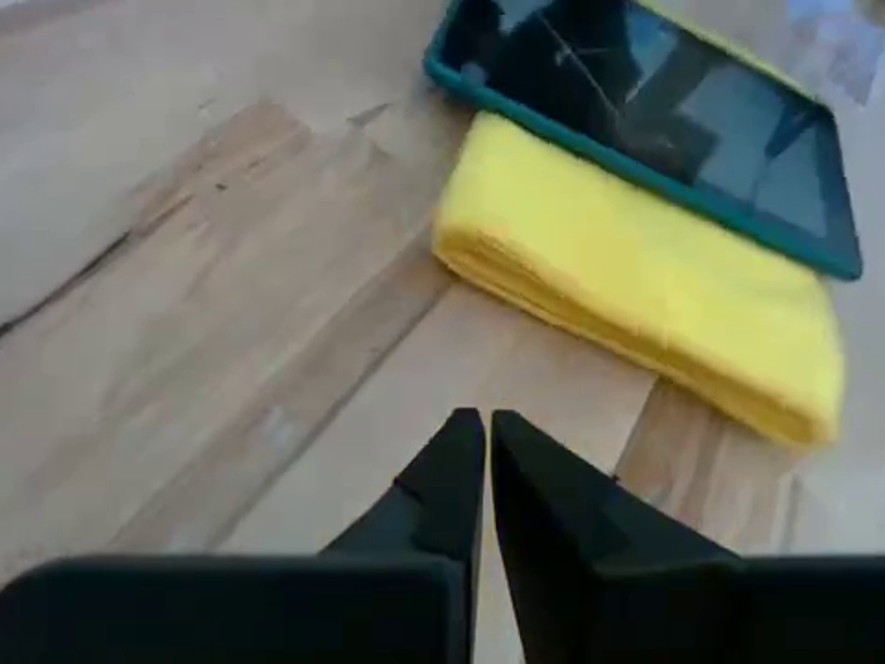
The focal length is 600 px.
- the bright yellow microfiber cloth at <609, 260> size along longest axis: 6 in
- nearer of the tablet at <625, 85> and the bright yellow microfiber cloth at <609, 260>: the bright yellow microfiber cloth
